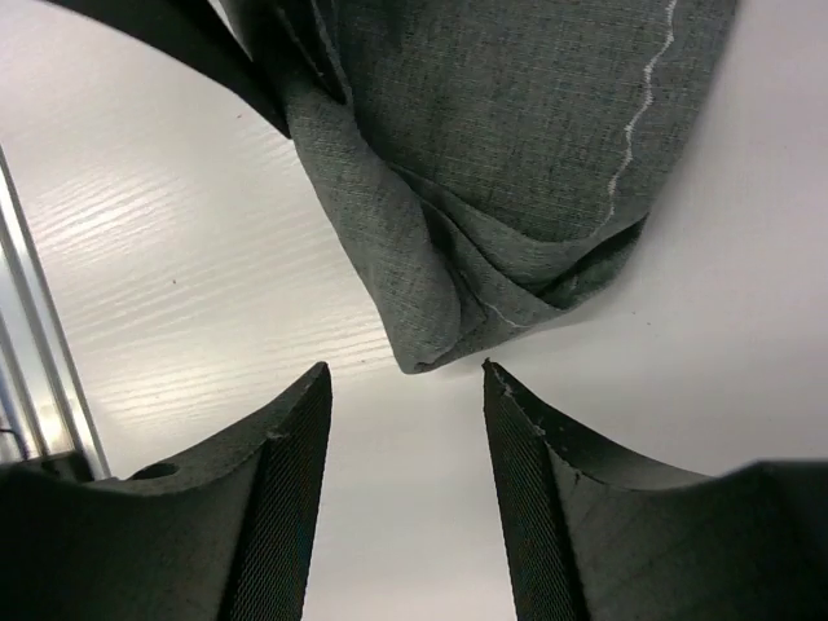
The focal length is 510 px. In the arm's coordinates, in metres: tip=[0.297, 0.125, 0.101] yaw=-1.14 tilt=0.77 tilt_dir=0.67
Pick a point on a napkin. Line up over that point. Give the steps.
Napkin: pixel (427, 311)
Going straight down, the gripper lands at: (437, 346)
Error right in the picture ≈ -0.004 m
Error up in the picture ≈ 0.014 m
Picture right, in the arm's axes = (cos(yaw), sin(yaw)) = (cos(-1.14), sin(-1.14)) = (0.418, -0.909)
Picture up, in the arm's axes = (-sin(yaw), cos(yaw)) = (0.909, 0.418)
Move = error right * picture right + error up * picture up = -0.004 * (0.418, -0.909) + 0.014 * (0.909, 0.418) = (0.011, 0.009) m
New position = tip + move = (0.297, 0.125) + (0.011, 0.009) = (0.308, 0.134) m
Distance to move = sqrt(0.011^2 + 0.009^2) = 0.014 m
Lined up before the move (within 0.02 m)? 0.014 < 0.02, so yes
